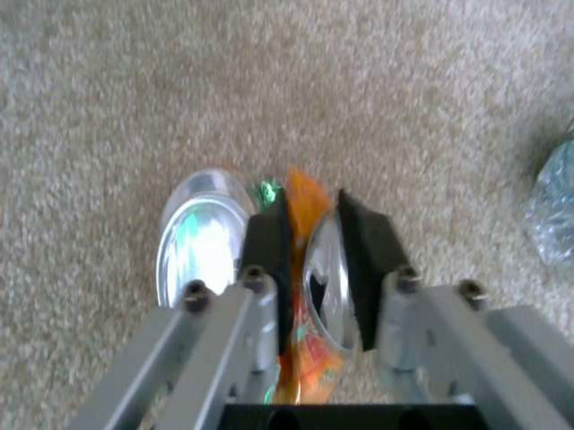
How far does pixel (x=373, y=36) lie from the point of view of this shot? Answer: about 202 mm
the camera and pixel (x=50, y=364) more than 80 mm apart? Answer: yep
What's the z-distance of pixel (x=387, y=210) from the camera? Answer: about 176 mm
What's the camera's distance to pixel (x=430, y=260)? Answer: about 173 mm
